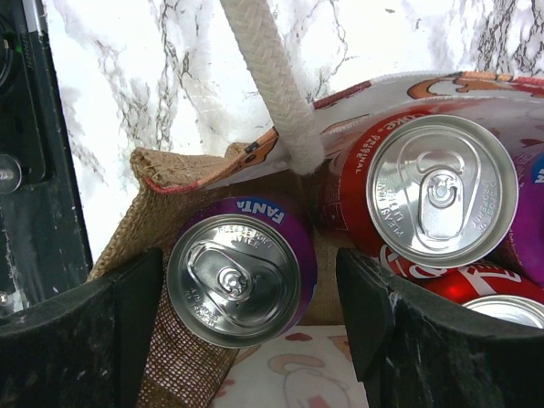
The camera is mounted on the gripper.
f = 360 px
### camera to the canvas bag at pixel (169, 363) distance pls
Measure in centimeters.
Approximately 15.0 cm.

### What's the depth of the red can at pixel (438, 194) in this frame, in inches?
I'd estimate 4.8 in.

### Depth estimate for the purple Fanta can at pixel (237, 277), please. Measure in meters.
About 0.136 m from the camera.

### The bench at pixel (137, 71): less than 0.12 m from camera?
Nope.

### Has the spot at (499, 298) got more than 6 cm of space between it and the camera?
Yep.

